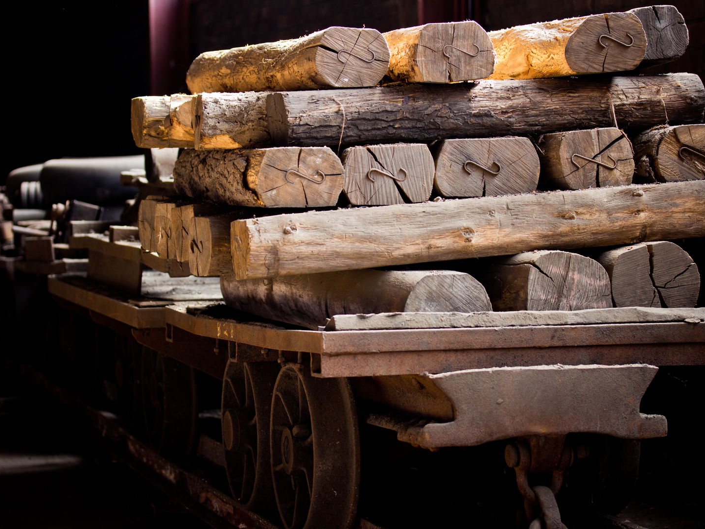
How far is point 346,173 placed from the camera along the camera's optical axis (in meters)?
3.67

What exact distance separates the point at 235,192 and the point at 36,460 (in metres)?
3.89

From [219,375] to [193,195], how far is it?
1.06m

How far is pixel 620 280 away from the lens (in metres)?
3.76

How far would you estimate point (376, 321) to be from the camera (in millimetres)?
3229

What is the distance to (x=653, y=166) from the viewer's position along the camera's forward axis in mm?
4127

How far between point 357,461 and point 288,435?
48 centimetres

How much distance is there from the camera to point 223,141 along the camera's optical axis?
3953 millimetres

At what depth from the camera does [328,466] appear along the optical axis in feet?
12.9

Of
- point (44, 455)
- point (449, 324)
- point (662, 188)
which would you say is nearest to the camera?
point (449, 324)

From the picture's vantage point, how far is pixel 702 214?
405 centimetres

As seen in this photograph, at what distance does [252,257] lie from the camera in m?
3.43

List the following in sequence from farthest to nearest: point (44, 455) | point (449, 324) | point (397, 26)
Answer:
point (397, 26) > point (44, 455) > point (449, 324)

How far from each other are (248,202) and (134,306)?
188 cm

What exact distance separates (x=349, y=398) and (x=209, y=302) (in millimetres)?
1707

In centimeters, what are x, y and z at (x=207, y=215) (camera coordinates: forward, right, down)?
(416, -69, -23)

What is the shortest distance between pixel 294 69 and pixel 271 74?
35 centimetres

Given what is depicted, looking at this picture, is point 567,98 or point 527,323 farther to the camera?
point 567,98

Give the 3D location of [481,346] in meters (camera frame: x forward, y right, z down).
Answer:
(3.29, 0.48, 0.31)

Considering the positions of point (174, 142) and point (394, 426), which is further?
point (174, 142)

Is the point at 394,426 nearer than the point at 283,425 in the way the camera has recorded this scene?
Yes

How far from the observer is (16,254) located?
10.1m

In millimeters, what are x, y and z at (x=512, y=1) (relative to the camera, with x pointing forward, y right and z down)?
(6786, 1246, -2042)
